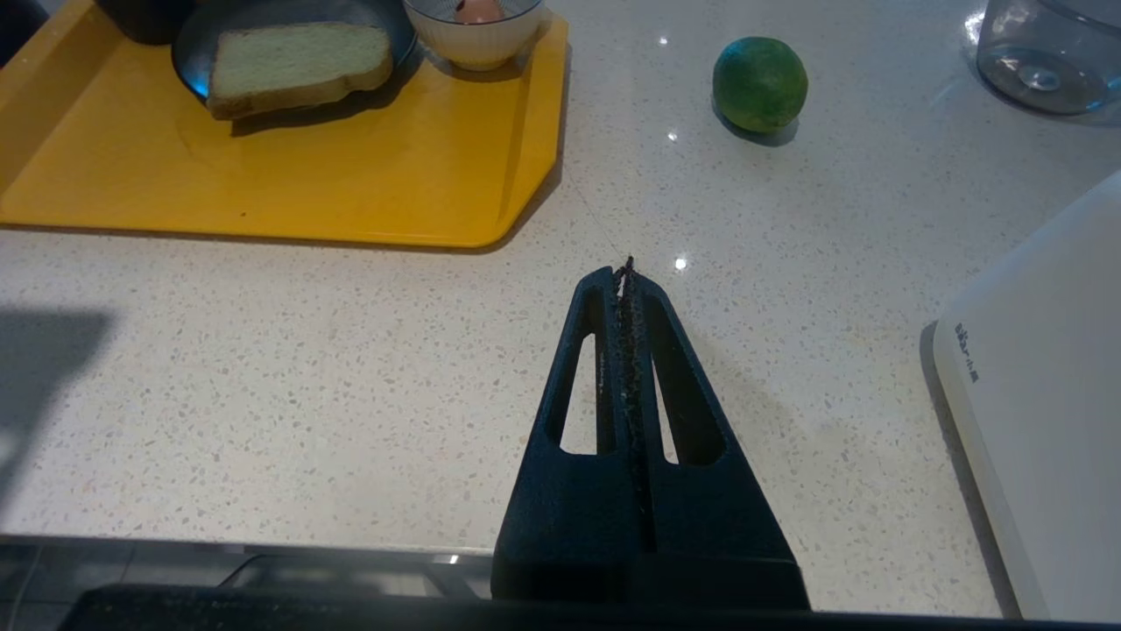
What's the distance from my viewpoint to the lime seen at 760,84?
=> 16.2 inches.
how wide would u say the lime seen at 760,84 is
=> 2.7 inches.
